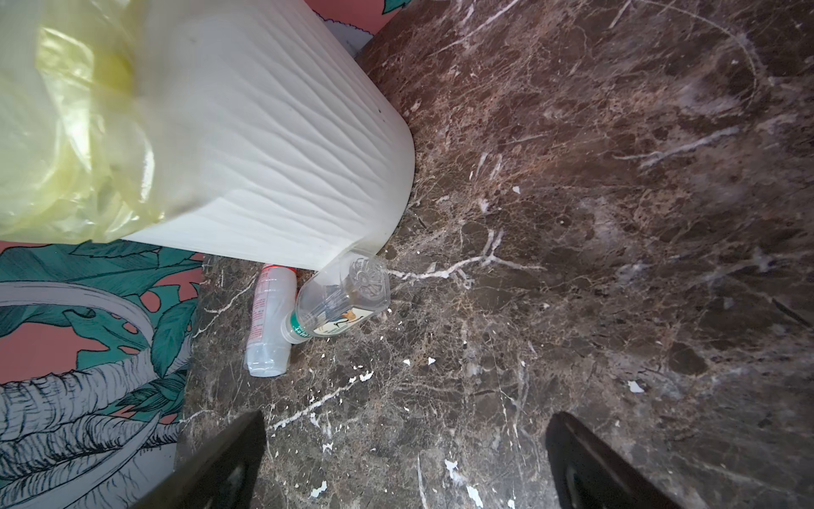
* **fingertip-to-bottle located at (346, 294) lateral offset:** Left 56mm.
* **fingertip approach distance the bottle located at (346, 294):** 169mm.
